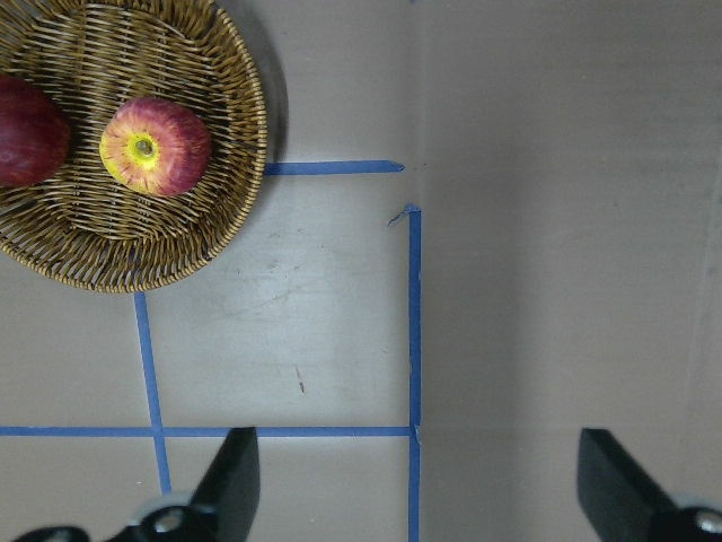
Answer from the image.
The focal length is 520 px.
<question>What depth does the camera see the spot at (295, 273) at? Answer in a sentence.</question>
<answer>I'd estimate 17in.</answer>
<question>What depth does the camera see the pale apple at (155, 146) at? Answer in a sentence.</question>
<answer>I'd estimate 14in.</answer>
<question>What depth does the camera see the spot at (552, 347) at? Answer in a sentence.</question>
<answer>I'd estimate 18in.</answer>
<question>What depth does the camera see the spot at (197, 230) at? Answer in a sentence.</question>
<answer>I'd estimate 17in.</answer>
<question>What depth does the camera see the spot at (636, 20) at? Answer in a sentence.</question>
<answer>I'd estimate 15in.</answer>
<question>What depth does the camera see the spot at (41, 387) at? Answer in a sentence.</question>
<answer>I'd estimate 19in.</answer>
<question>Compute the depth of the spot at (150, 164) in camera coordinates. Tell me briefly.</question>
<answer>About 14in.</answer>
